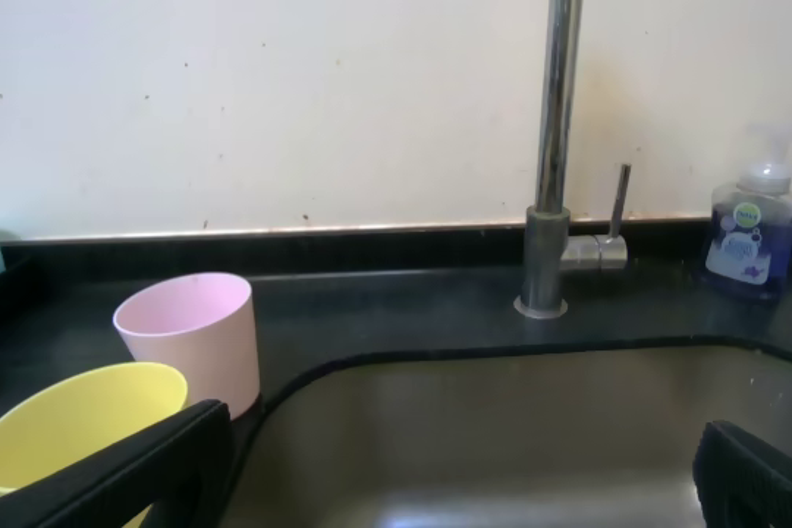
<question>Report fingertip-to-pink cup at 178,316 range. Use a full sentence.</question>
<answer>The distance separating the pink cup at 178,316 from the fingertips is 28.9 cm.</answer>
<question>Report fingertip-to-yellow cup at 112,401 range. Use a full sentence.</question>
<answer>The distance separating the yellow cup at 112,401 from the fingertips is 22.7 cm.</answer>
<question>Report fingertip-to-soap bottle at 761,211 range. Use a full sentence.</question>
<answer>The distance separating the soap bottle at 761,211 from the fingertips is 45.0 cm.</answer>
<question>Report fingertip-to-faucet range. Use a full sentence.</question>
<answer>The distance separating the faucet from the fingertips is 32.0 cm.</answer>
